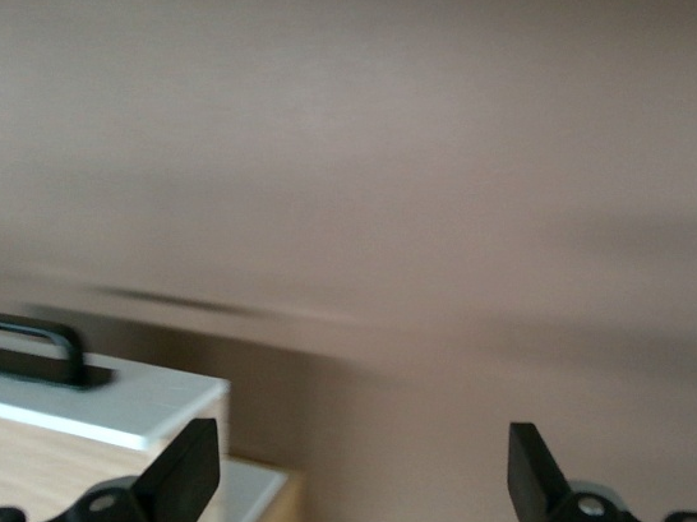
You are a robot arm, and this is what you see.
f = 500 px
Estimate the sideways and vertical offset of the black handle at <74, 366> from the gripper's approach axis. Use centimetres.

It's 19.9 centimetres left and 3.2 centimetres down.

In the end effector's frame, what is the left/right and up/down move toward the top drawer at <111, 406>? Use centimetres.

You'd move 16.2 centimetres left and 4.9 centimetres down.

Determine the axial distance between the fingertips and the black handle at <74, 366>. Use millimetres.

The black handle at <74, 366>: 152 millimetres.

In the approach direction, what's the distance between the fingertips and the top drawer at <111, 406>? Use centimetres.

Something like 12.9 centimetres.

